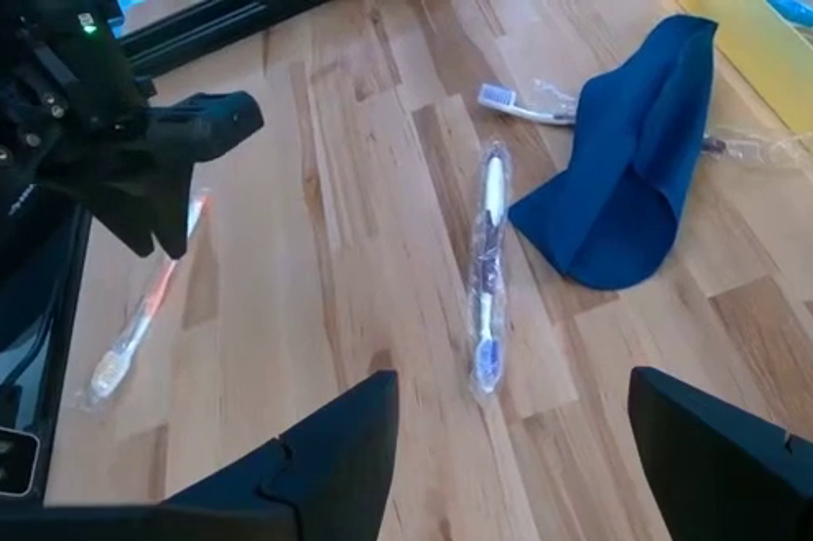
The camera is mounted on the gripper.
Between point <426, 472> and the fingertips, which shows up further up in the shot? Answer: The fingertips are further up in the shot.
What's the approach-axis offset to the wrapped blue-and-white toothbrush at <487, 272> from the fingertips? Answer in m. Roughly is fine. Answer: The wrapped blue-and-white toothbrush at <487, 272> is 0.23 m ahead.
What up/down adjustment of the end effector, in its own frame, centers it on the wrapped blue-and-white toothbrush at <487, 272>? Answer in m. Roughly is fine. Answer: In the gripper frame, the vertical correction needed to align with the wrapped blue-and-white toothbrush at <487, 272> is 0.05 m down.
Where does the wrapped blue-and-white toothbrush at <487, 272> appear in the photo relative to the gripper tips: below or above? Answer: In the photo, the wrapped blue-and-white toothbrush at <487, 272> is above the gripper tips.
